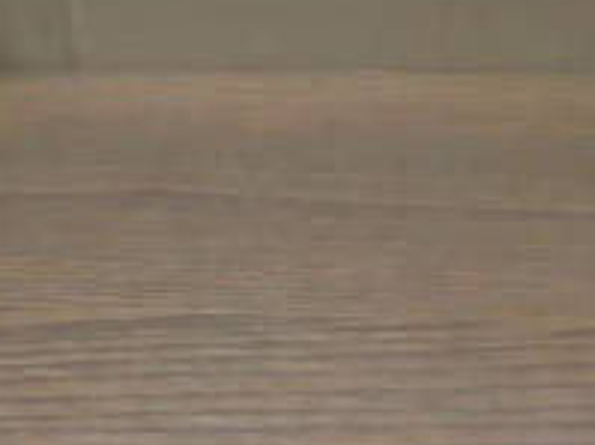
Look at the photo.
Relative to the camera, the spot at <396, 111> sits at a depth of 576 millimeters.
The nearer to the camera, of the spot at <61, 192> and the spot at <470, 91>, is the spot at <61, 192>.
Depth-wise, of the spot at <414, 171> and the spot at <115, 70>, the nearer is the spot at <414, 171>.
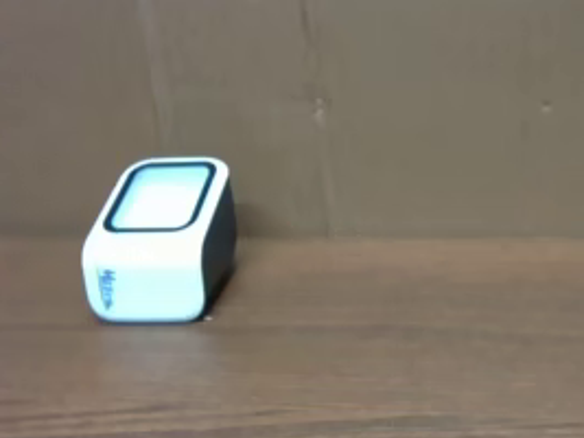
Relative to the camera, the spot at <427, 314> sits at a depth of 501 millimeters.
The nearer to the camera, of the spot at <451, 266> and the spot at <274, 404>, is the spot at <274, 404>.
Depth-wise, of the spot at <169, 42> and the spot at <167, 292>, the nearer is the spot at <167, 292>.
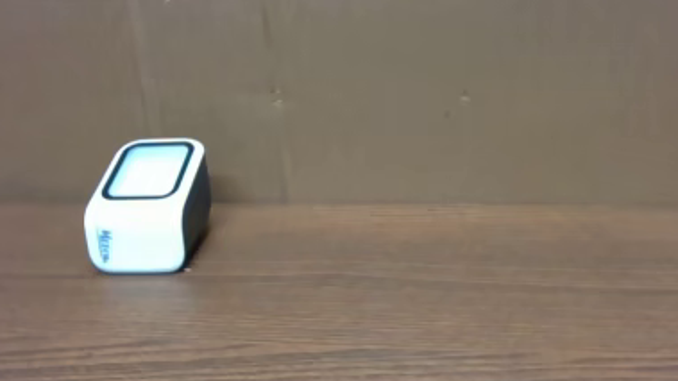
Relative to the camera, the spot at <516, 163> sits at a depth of 594 millimeters.
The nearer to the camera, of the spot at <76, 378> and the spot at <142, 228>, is the spot at <76, 378>.
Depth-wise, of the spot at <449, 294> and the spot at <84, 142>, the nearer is the spot at <449, 294>.
